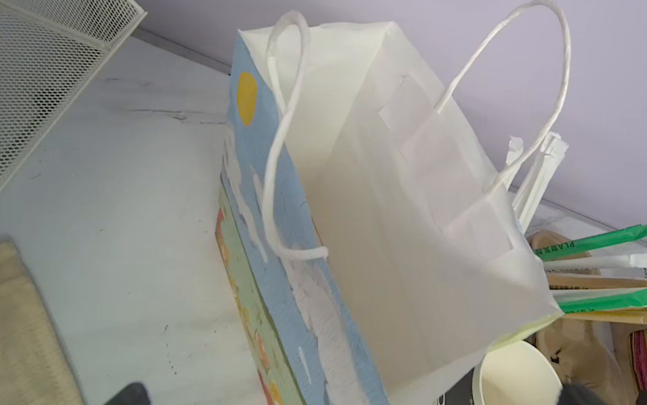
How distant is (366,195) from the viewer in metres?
0.37

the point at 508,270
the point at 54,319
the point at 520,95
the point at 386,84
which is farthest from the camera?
the point at 520,95

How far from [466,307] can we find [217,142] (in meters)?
0.36

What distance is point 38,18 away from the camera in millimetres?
369

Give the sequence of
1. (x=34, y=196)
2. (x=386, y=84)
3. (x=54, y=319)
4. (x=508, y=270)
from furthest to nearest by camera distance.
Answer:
(x=34, y=196)
(x=54, y=319)
(x=386, y=84)
(x=508, y=270)

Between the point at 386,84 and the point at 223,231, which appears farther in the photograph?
the point at 223,231

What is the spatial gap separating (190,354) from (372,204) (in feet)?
0.71

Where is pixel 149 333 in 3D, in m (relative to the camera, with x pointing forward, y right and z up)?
(0.407, -0.159, -0.112)

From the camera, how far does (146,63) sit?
1.772 ft

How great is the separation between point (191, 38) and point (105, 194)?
24.3 centimetres

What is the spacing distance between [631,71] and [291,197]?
1.527ft

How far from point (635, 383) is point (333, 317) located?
0.50 metres

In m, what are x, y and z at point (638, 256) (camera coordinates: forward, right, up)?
(0.336, 0.276, -0.043)

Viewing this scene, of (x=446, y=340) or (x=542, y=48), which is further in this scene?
(x=542, y=48)

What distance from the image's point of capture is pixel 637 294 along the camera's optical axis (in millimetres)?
298

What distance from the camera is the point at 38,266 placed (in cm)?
41.0

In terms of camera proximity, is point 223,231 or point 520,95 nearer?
point 223,231

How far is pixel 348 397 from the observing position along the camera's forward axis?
0.666 feet

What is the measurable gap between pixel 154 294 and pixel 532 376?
0.37 meters

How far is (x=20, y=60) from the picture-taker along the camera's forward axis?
0.36 meters

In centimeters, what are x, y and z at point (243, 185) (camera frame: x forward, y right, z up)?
(28.5, -5.3, 1.2)

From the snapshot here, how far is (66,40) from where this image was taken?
0.37 m

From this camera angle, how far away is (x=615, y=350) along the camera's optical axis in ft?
1.72
